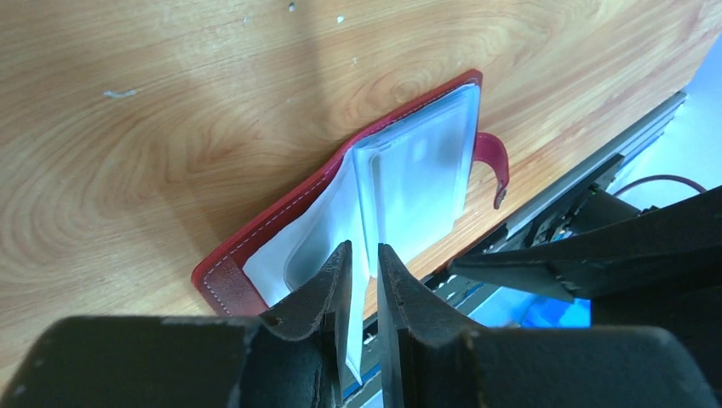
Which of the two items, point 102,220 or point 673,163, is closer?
point 102,220

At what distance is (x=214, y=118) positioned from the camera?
111mm

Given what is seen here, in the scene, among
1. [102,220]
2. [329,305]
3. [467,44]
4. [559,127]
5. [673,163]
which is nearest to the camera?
[329,305]

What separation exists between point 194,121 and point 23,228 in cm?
5.1

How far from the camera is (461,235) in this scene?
28.9cm

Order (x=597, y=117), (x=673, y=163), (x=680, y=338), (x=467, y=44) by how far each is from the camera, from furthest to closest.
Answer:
1. (x=673, y=163)
2. (x=597, y=117)
3. (x=467, y=44)
4. (x=680, y=338)

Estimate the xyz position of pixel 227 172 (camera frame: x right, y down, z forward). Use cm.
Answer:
(-4.7, -1.2, 12.4)

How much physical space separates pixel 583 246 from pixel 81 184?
0.577 feet

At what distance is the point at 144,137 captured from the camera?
0.331ft

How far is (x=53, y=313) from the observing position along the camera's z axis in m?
0.112

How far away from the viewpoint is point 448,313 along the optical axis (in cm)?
8.1

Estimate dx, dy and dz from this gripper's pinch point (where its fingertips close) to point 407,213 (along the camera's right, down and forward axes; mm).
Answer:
(22, -14, 44)

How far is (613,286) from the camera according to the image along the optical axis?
0.523ft

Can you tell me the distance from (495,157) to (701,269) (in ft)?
0.399

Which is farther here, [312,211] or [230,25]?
[312,211]

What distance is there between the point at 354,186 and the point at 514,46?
116 millimetres

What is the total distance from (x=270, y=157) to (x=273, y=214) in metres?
0.022

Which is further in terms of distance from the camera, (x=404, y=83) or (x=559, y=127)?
(x=559, y=127)

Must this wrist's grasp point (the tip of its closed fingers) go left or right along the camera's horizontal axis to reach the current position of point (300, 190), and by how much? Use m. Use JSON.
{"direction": "left", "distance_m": 0.024}

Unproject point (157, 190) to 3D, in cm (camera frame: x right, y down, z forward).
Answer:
(-6.4, -0.5, 11.2)

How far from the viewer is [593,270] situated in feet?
0.497

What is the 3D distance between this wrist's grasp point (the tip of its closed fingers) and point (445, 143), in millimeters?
70

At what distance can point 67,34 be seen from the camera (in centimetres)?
7.9

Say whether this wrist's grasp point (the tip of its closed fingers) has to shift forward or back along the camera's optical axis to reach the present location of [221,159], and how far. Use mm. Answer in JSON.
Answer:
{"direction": "back", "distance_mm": 30}

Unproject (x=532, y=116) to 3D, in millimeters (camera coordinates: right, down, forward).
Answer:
(113, -63, 252)

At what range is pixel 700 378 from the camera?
0.104 ft

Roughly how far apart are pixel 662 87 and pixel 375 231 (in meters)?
0.461
